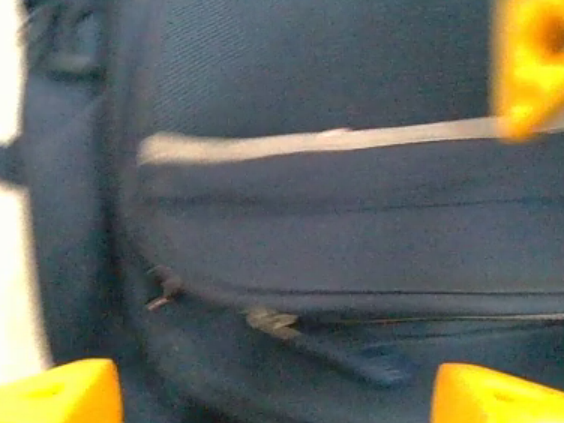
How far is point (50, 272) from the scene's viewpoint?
0.19m

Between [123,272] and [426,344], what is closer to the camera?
[426,344]

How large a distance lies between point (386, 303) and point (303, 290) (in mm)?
22

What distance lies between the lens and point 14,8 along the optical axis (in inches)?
12.41

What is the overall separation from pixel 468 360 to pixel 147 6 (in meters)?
0.17

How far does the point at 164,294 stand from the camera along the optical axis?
18.1 cm

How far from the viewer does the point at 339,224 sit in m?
0.17

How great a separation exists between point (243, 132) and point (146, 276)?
0.05 m

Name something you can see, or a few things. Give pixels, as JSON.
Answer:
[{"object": "bag", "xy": [371, 69]}]

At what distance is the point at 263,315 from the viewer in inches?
6.67

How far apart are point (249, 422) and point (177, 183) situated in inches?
2.76

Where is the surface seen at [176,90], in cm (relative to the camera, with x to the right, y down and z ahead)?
(-3.4, -3.9, 19.0)

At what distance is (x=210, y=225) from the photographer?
0.557 ft

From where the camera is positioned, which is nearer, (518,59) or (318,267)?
(518,59)

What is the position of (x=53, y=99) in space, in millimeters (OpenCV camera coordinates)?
(-88, -43, 223)

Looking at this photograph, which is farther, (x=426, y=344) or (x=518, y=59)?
(x=426, y=344)

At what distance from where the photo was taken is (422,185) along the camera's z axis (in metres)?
0.16

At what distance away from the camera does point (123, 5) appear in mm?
225
